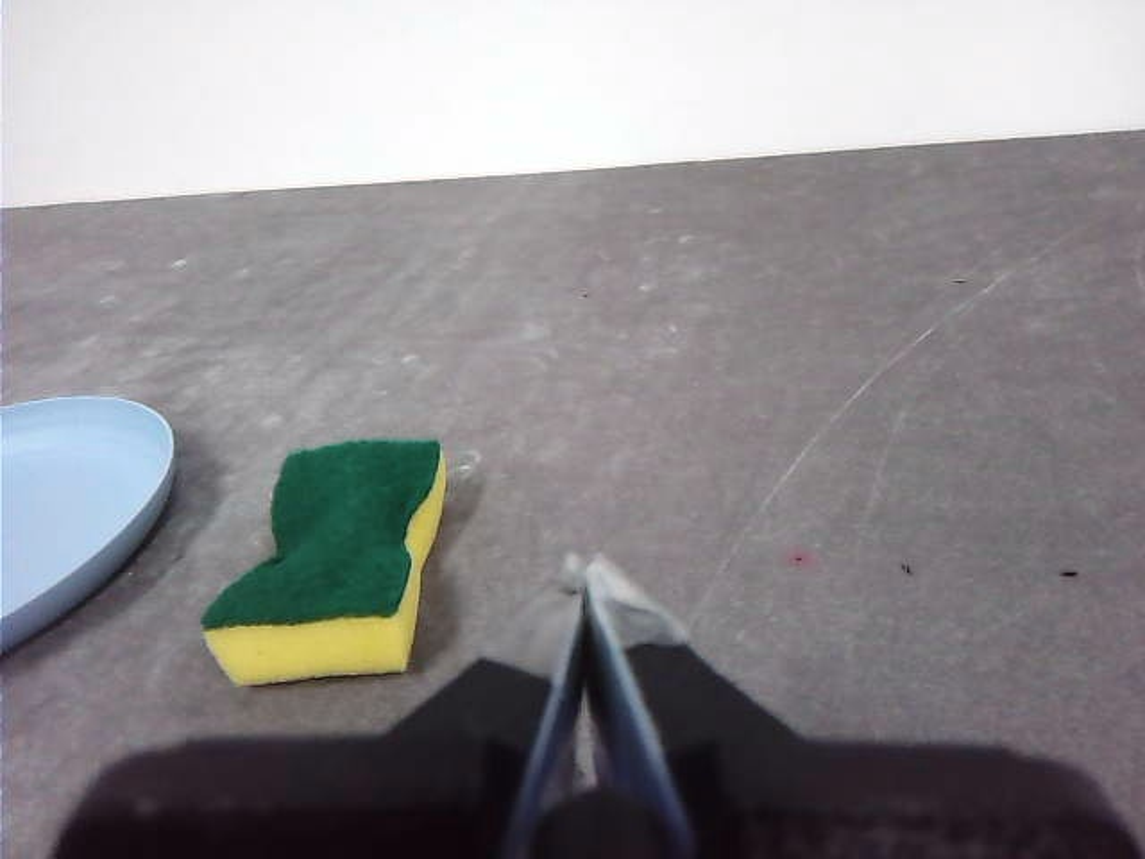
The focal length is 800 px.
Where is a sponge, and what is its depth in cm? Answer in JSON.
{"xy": [324, 609], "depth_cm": 27.0}
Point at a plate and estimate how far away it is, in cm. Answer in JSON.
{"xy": [90, 460], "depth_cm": 41.2}
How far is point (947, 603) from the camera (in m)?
0.28
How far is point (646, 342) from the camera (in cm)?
46.3
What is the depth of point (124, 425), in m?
0.41
